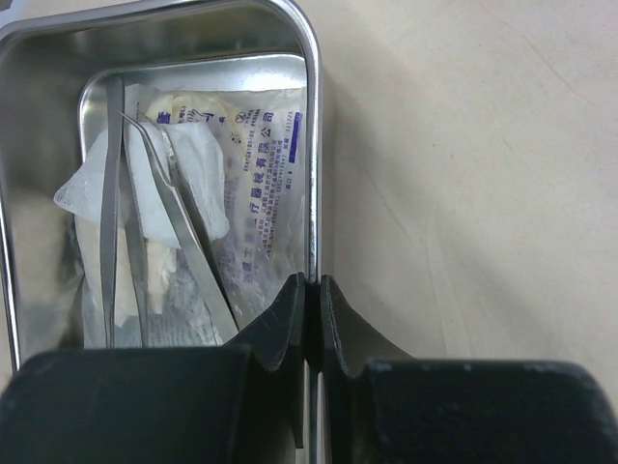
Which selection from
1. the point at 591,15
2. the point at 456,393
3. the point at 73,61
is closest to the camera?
the point at 456,393

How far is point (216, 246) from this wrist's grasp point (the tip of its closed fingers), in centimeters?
4.4

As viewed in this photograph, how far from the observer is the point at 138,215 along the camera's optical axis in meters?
0.164

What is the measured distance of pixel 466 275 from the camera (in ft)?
0.546

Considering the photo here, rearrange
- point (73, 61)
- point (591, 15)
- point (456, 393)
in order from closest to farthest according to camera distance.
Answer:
point (456, 393) < point (591, 15) < point (73, 61)

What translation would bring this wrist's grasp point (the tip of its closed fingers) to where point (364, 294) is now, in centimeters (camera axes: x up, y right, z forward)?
(-0.8, 2.4, 2.9)

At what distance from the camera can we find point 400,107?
0.164 meters

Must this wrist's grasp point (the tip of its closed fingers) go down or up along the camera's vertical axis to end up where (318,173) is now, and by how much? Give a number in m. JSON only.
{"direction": "up", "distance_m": 0.040}

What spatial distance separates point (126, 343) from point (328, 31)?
0.170m

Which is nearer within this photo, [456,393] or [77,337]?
[456,393]

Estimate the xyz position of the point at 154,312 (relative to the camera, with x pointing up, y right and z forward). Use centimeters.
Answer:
(-3.4, -7.3, 17.0)

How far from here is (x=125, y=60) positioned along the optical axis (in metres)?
0.179

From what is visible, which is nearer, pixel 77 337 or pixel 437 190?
pixel 437 190

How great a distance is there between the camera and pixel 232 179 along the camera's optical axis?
0.155 metres

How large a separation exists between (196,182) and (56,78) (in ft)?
0.311

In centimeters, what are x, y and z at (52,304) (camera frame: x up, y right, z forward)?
(-3.2, -12.8, 18.2)

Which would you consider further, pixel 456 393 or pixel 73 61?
pixel 73 61

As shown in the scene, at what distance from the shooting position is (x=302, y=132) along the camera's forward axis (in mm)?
151

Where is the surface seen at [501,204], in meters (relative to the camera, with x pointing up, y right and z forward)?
(0.014, 0.078, 0.159)

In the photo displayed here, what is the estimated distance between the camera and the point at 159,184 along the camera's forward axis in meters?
0.158

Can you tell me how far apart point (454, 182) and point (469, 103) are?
0.107ft

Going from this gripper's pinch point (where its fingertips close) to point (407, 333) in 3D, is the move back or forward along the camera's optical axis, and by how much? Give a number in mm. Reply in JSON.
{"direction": "forward", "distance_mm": 27}

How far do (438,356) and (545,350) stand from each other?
0.161 meters

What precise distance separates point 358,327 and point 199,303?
9.5 cm

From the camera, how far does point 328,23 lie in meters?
0.166

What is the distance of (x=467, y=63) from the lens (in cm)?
15.5

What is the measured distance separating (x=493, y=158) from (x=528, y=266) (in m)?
0.048
